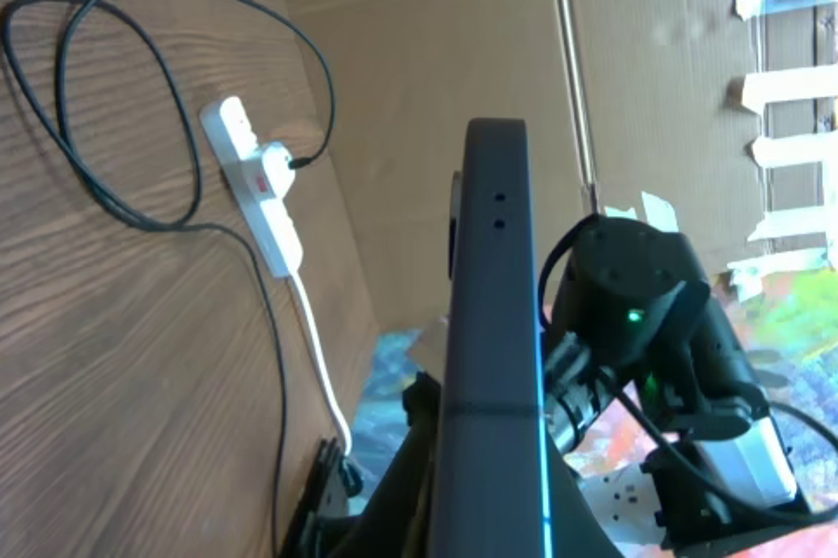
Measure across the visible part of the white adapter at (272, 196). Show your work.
True span ~ 20.6 cm
Endpoints: (227, 98), (301, 258)
Apparent span = sqrt((301 - 227)**2 + (258 - 98)**2) = 176 px
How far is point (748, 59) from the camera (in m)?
0.94
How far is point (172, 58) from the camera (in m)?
0.53
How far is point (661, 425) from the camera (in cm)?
33.9
